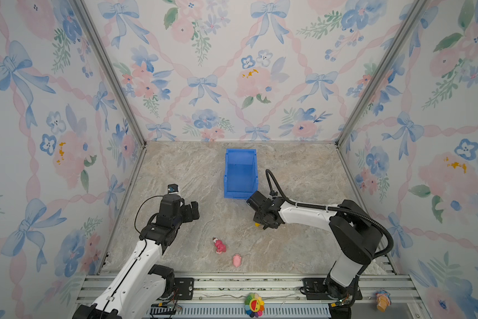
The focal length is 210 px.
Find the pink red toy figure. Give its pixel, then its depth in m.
(220, 248), 0.819 m
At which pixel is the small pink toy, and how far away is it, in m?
(237, 259), 0.805 m
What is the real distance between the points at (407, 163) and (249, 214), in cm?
64.9
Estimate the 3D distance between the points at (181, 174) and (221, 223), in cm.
34.8
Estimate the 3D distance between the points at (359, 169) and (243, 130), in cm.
64.8
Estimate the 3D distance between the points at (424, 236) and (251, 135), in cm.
85.8
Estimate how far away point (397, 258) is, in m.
0.837
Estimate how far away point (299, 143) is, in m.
1.226
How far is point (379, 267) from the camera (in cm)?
80.5
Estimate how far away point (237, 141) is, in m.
1.257
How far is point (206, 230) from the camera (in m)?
0.898
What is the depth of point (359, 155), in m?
1.078
